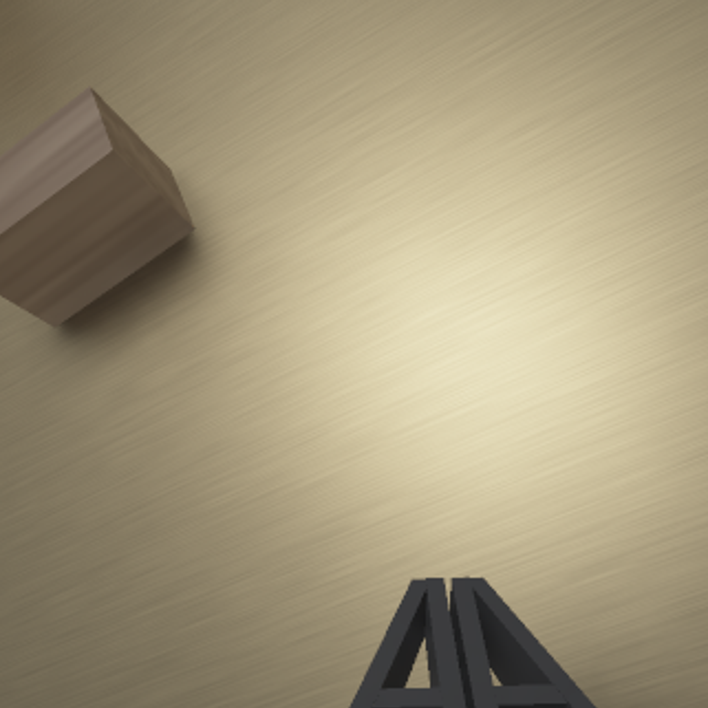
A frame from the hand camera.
> Relative to the gripper, how far over to the left or right is the block at pixel (67, 212)? (in mm) A rough figure will do.
Left 72 millimetres
> How much does the wrist need to advance for the fingertips to be even with the block at pixel (67, 212)? (in mm) A rough figure will do.
93 millimetres
> In a straight line, how far is pixel (464, 530) from the fingertips? (in mm) A rough figure will do.
36 millimetres
